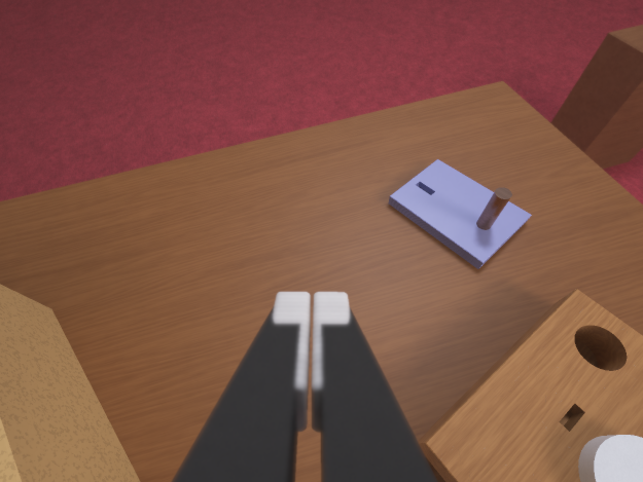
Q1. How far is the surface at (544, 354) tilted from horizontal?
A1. 0°

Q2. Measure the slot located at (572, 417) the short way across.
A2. 0.6 centimeters

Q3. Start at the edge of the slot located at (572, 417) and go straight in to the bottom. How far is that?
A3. 1.1 centimeters

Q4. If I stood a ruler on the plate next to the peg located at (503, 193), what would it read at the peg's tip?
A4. 3.9 centimeters

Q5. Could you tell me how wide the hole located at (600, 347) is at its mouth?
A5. 2.8 centimeters

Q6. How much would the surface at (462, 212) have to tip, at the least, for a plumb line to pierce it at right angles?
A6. 0°

